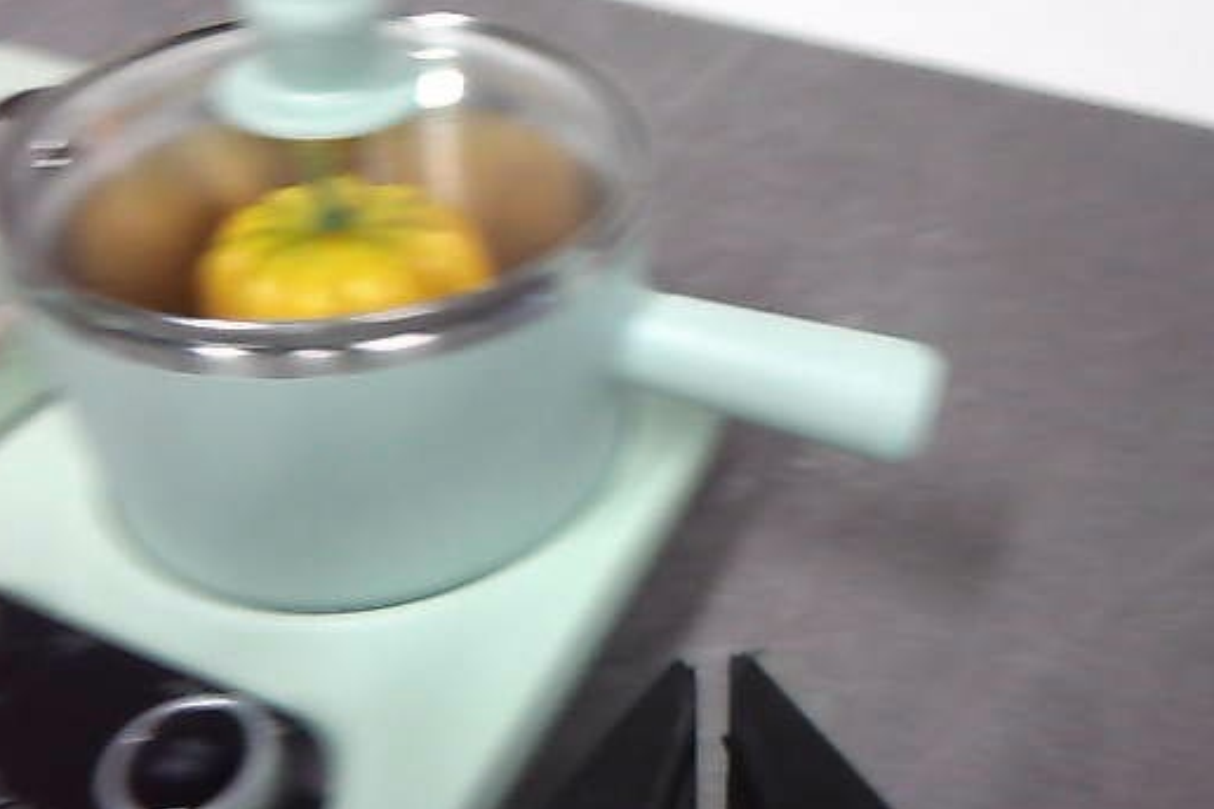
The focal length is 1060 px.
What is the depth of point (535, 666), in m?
0.268
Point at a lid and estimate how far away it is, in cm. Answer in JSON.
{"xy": [441, 168], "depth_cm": 33.2}
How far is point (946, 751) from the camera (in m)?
0.321
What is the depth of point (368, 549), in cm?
26.3
